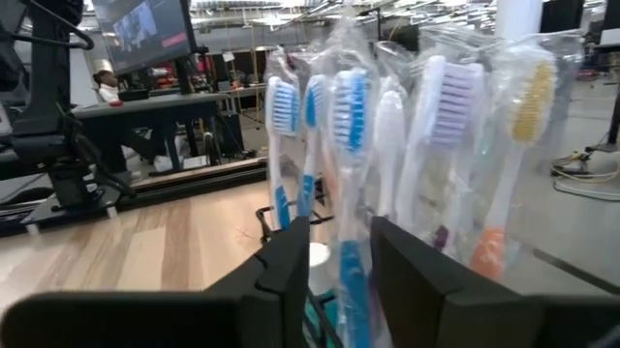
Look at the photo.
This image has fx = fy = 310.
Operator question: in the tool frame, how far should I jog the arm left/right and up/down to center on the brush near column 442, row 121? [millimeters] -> right: 34 mm and up: 35 mm
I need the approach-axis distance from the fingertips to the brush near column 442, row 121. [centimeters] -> 1.0 cm
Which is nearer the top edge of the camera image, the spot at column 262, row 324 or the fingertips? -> the fingertips
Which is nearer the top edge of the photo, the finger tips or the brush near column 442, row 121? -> the brush near column 442, row 121
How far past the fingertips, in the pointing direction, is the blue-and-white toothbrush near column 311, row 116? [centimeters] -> 7.6 cm
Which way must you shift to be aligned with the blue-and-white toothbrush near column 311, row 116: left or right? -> left
